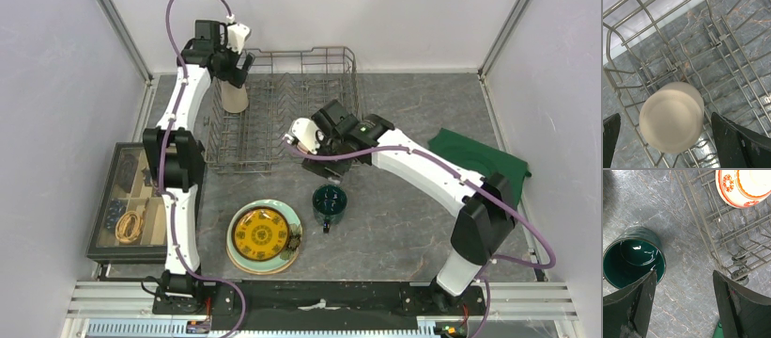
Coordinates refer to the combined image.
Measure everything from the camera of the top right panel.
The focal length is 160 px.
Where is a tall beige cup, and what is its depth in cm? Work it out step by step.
Pixel: (671, 117)
Edge pixels: (640, 112), (703, 121)
Apparent size = √((703 - 640)² + (121 - 112)²) = 64 px
Real size ≈ 6.0 cm
Distance = focal length × real size / apparent size = 160 × 6.0 / 64 = 15.0 cm
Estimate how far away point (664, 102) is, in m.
0.149
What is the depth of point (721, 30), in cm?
26.5
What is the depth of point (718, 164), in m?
0.282
